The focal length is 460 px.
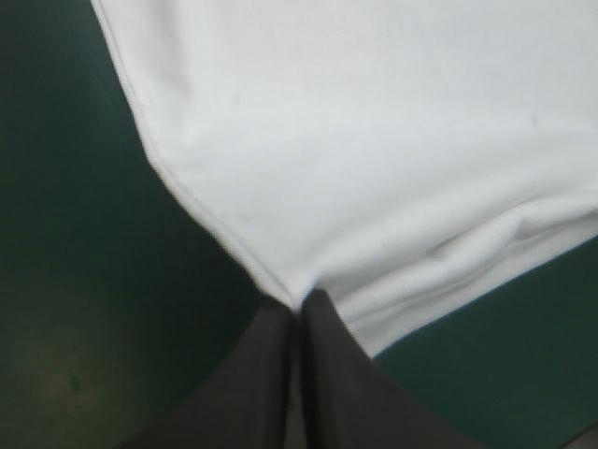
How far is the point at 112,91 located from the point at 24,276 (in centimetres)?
10.4

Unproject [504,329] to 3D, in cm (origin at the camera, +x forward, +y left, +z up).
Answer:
(26.1, -11.7, -7.2)

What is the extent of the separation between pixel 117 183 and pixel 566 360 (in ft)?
0.874

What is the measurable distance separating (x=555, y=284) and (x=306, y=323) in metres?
0.221

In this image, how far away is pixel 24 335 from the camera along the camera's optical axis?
23.4 cm

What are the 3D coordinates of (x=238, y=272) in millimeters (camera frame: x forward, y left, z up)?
(245, 30, -38)

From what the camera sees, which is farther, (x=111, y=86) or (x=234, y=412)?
(x=111, y=86)

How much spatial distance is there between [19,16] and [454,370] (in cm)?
29.8

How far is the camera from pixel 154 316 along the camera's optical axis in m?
0.241

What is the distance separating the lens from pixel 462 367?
0.257m

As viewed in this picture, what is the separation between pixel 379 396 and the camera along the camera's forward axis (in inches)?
2.82

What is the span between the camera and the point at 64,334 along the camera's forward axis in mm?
236

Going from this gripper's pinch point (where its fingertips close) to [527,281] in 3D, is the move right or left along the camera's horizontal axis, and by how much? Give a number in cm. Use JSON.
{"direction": "right", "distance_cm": 13.0}

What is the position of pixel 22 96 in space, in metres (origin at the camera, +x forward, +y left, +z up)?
(0.238, 0.139, 0.053)

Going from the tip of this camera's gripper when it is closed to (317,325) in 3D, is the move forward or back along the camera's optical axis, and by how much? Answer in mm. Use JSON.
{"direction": "back", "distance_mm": 24}

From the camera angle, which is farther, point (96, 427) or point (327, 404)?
point (96, 427)

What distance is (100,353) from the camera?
237mm

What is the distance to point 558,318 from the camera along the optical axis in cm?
26.5

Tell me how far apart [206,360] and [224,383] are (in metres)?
0.181

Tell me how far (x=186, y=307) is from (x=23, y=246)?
8.6cm

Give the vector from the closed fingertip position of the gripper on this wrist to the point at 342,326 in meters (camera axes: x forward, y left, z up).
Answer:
(-0.024, -0.008, 0.006)

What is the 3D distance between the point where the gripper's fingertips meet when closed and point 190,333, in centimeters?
14.1

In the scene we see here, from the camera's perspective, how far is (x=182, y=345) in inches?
9.57

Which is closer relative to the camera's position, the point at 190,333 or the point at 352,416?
the point at 352,416

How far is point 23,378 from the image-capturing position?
0.763 feet
